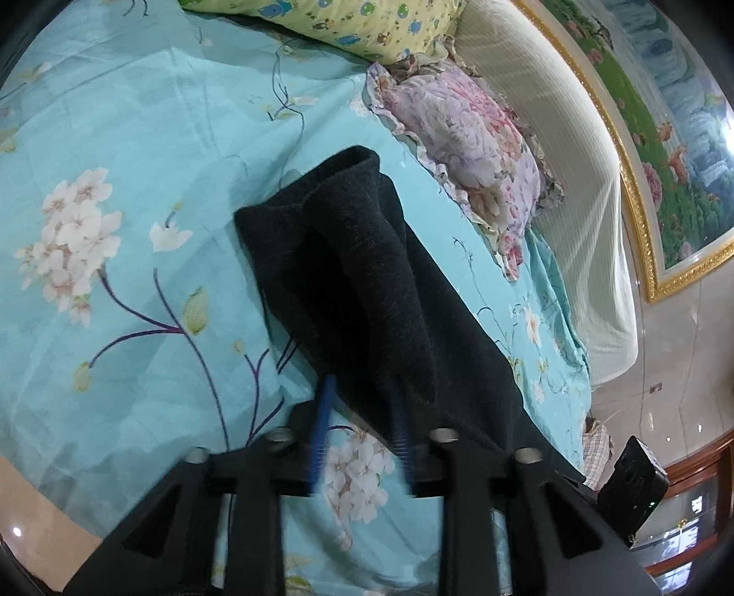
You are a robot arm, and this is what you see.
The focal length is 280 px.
Measured in 3D, the distance from the floral pillow @ (472, 147) to the point at (235, 479) is 50.2 cm.
Of the floral pillow @ (472, 147) and the ribbed cream headboard @ (573, 184), the one nearer the lens is the floral pillow.
The turquoise flowered bedsheet @ (137, 184) has a depth from the camera of 9.9 cm.
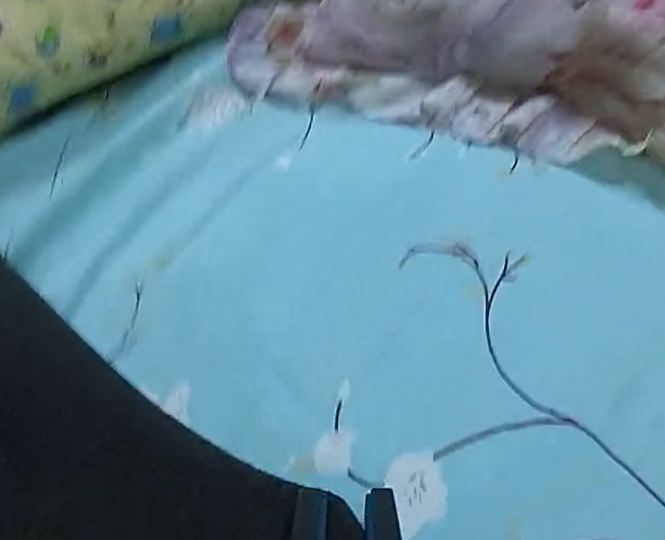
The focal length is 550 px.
Measured in 3D, the distance from the bed @ (257, 262) to the pants @ (6, 452) is 15.6 cm.
Of the pants @ (6, 452) and the bed @ (257, 262), the one nearer the lens is the pants.
The point at (517, 493) has a depth from the camera of 17.1 cm.
